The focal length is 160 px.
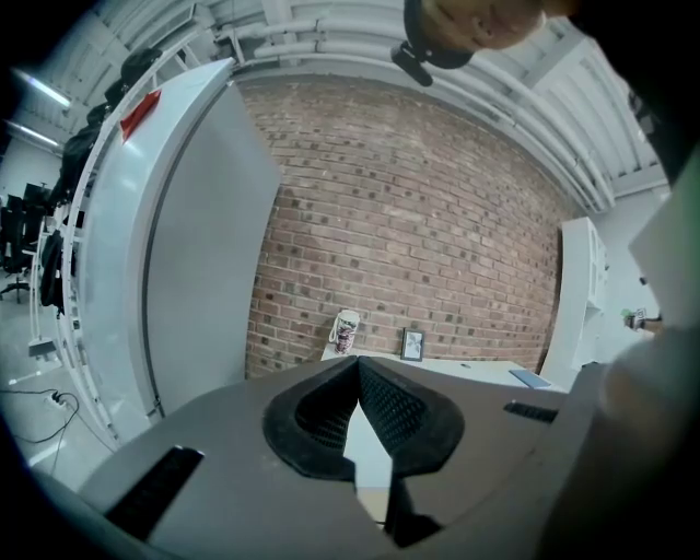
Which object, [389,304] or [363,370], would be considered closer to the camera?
[363,370]

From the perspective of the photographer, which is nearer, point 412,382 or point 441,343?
point 412,382

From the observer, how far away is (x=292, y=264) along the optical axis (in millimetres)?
734

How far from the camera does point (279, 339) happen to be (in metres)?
0.734

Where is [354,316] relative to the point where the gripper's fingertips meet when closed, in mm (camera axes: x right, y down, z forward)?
(5, 108, 547)

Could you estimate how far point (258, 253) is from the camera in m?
0.646

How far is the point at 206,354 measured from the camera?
387 mm

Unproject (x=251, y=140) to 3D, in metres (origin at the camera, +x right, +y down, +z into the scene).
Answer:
(-0.311, -0.423, 0.375)

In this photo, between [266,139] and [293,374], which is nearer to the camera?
[293,374]

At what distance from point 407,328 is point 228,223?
0.830m

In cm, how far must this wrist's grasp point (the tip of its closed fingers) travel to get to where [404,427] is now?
5.6

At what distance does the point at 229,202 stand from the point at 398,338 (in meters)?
0.861

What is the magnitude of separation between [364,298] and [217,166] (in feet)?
2.323

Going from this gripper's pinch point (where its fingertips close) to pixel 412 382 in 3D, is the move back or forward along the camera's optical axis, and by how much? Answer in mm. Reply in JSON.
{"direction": "back", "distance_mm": 40}

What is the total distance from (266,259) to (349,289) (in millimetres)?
418

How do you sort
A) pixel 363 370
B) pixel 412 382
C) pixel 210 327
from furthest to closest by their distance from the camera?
pixel 210 327 → pixel 363 370 → pixel 412 382

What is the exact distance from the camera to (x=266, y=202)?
600mm

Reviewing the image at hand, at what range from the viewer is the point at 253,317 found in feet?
2.387

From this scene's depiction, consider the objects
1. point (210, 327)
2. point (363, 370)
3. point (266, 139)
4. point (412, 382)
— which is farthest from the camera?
point (266, 139)

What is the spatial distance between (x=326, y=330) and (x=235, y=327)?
1.281 ft

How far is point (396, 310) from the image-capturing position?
0.755m

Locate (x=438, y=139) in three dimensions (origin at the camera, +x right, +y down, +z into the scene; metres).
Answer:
(0.523, -0.835, 0.758)

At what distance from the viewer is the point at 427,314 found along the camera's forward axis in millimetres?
761

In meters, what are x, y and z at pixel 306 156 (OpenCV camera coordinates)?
(-0.233, -0.624, 0.730)

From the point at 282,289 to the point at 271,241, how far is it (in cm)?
23.5

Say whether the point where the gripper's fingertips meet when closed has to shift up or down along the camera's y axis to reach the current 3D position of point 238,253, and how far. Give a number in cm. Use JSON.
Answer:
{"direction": "up", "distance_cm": 13.6}

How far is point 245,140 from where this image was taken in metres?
0.354
